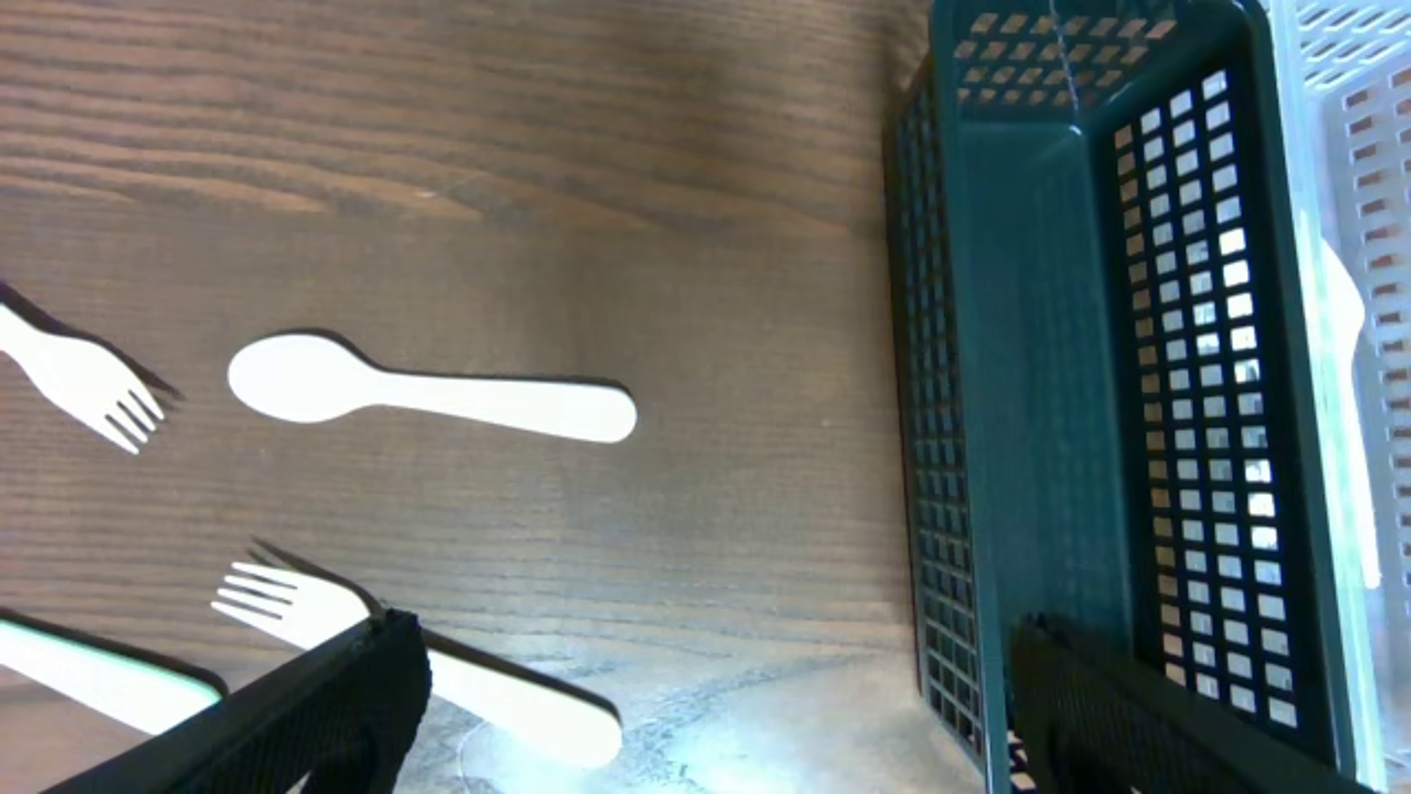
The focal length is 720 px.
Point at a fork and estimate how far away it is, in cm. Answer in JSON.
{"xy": [80, 376], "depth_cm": 27.2}
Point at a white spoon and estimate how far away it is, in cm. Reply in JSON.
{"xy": [300, 378], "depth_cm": 28.4}
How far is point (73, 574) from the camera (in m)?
0.268
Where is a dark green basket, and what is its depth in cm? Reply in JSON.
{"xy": [1114, 475], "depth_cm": 32.2}
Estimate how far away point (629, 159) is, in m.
0.311
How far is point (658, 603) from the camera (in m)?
0.296
